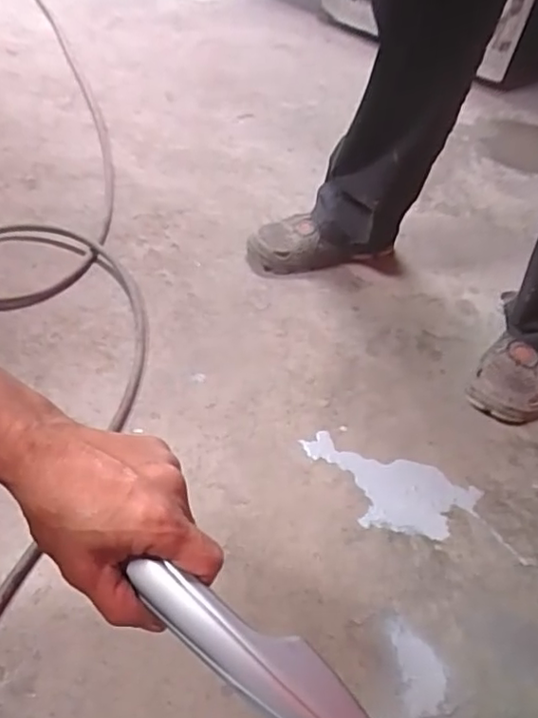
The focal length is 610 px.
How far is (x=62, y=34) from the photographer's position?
2046mm

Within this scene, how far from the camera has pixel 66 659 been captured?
1.825 feet

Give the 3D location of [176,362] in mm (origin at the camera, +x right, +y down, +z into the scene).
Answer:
(-143, 15, 916)

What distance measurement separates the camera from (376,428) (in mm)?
851

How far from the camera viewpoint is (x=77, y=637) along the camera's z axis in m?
0.57

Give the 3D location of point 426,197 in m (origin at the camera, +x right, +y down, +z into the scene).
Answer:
(0.299, -0.294, 1.324)

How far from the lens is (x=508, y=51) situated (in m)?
1.64

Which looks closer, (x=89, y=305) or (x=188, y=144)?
(x=89, y=305)

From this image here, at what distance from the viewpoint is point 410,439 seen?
0.84 metres

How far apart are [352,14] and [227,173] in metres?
0.90

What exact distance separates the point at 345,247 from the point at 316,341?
203 mm

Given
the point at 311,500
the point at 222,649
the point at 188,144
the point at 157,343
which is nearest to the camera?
the point at 222,649

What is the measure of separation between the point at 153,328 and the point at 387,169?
1.335ft

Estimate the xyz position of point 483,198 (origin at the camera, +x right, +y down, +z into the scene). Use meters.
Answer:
(0.426, -0.299, 1.379)

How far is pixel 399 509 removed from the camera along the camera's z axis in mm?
752

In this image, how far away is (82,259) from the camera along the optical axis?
3.530 feet

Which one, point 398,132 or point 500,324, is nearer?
point 398,132

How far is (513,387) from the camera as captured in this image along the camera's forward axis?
2.898ft

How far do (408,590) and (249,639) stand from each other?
1.418 ft

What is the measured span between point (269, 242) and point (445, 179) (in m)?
0.49

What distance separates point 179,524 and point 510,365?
719 mm

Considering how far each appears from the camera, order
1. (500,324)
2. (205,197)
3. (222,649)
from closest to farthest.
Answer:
1. (222,649)
2. (500,324)
3. (205,197)

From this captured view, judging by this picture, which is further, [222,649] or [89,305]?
[89,305]
